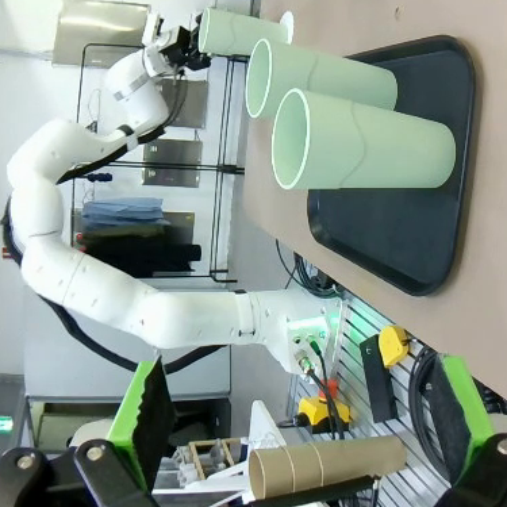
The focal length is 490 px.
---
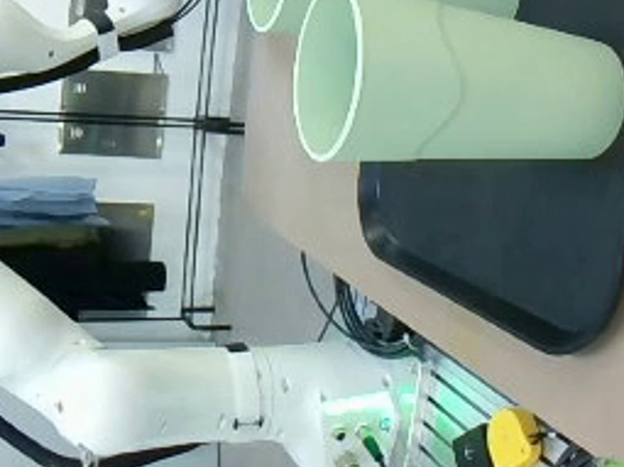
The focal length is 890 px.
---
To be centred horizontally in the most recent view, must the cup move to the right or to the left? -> left
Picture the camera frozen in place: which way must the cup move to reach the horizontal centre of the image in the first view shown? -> left
